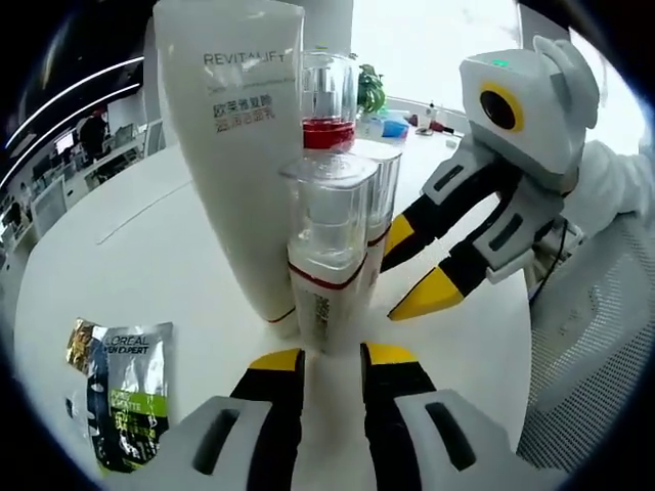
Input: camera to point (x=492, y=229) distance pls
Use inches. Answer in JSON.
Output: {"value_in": 3.8}
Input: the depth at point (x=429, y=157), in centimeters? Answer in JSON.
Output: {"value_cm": 52.4}
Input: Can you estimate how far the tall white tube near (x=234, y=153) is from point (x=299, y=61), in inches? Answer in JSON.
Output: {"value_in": 1.8}
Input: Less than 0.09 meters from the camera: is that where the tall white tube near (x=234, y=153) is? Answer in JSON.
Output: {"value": true}
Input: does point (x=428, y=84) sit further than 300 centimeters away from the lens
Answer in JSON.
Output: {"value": false}
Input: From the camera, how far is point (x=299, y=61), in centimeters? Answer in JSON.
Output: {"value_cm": 6.1}
